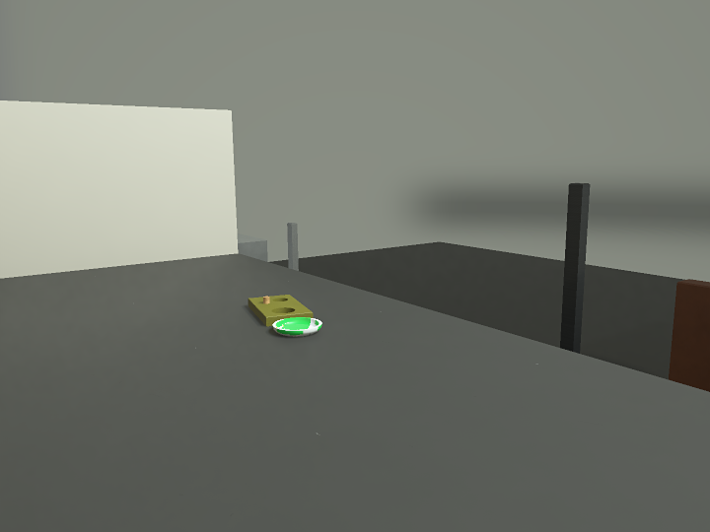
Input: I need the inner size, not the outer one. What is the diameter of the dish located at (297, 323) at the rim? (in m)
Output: 0.048 m
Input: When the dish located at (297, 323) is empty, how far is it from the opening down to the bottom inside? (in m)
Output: 0.006 m
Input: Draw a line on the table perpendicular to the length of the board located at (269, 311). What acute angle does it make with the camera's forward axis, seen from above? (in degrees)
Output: 68°
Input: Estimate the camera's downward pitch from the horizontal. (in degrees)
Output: 10°
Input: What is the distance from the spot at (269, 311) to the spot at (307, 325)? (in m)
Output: 0.055 m
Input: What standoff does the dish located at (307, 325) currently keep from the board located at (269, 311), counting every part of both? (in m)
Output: 0.005 m
